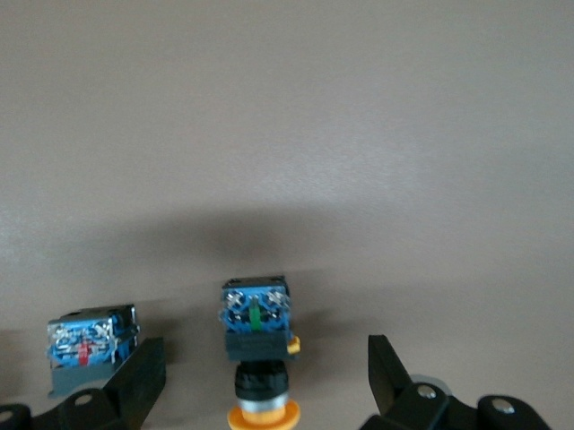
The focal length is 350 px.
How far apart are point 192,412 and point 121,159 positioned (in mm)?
159

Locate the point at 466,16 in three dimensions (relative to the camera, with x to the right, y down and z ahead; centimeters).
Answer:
(10.5, -11.8, 20.3)

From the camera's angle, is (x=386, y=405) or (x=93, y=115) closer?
(x=386, y=405)

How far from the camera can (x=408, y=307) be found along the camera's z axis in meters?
0.21

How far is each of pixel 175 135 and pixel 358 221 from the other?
120mm

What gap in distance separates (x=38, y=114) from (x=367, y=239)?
0.21 meters

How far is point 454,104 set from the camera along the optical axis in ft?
0.67

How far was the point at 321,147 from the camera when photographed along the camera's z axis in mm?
205

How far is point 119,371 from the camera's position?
0.393 ft

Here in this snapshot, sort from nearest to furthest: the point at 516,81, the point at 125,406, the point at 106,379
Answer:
the point at 125,406, the point at 106,379, the point at 516,81

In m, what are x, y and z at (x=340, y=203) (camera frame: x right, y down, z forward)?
(0.030, -0.007, 0.206)

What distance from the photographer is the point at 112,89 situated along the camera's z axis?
0.20 metres

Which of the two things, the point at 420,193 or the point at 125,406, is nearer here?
the point at 125,406

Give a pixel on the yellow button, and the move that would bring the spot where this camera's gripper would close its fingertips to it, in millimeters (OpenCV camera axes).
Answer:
(258, 354), offset (-5, 13, 18)

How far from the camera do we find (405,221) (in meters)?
0.21

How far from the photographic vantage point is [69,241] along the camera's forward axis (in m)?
0.21

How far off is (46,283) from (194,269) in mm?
90

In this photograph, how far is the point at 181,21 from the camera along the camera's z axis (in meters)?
0.20
